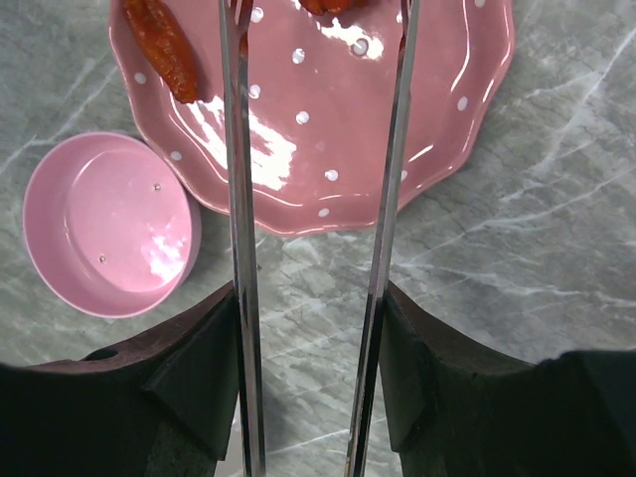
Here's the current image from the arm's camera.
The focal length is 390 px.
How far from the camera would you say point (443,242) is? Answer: 22.6 cm from the camera.
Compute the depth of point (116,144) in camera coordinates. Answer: That's 23.8 cm.
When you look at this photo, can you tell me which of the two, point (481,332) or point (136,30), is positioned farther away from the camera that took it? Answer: Point (481,332) is further away.
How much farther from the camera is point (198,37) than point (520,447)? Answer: by 16.5 cm
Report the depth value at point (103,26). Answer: The camera is 22.5 cm from point (103,26).
